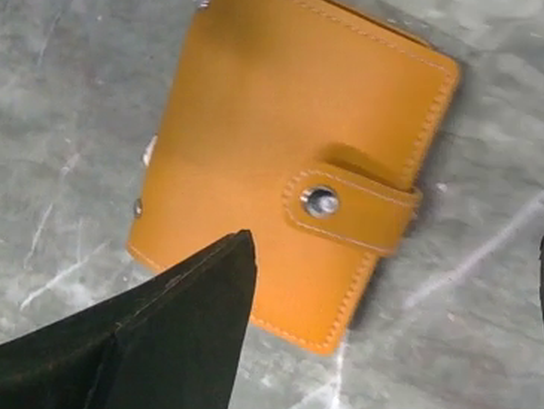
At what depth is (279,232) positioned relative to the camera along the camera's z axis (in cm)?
20.6

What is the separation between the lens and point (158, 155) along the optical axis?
218 mm

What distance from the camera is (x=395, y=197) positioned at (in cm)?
18.5

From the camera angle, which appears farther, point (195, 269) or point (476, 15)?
point (476, 15)

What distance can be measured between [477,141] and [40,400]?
5.71 inches

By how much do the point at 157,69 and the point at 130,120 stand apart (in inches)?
0.83

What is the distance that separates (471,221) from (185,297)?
0.366 ft

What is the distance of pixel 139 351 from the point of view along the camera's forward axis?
0.096 metres

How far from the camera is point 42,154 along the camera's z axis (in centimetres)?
25.4

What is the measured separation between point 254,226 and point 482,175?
0.238 feet

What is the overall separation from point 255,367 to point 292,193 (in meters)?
0.085

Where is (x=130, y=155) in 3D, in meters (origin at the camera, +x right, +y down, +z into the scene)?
(-0.047, -0.017, 0.238)

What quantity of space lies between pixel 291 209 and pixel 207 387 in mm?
74

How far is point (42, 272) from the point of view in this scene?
0.271m

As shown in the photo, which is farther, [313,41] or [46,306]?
[46,306]

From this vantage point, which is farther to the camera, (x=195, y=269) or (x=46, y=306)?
(x=46, y=306)

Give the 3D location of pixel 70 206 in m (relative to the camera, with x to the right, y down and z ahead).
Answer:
(-0.070, 0.000, 0.256)

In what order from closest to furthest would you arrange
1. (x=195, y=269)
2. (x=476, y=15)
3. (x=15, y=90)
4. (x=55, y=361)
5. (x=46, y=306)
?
(x=55, y=361) → (x=195, y=269) → (x=476, y=15) → (x=15, y=90) → (x=46, y=306)

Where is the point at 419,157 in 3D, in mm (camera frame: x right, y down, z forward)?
(43, -13, 183)

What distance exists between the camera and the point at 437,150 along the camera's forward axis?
0.192 meters

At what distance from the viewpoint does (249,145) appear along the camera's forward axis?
0.202 metres

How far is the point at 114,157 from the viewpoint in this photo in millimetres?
241

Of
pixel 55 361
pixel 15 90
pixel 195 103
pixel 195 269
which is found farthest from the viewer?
pixel 15 90
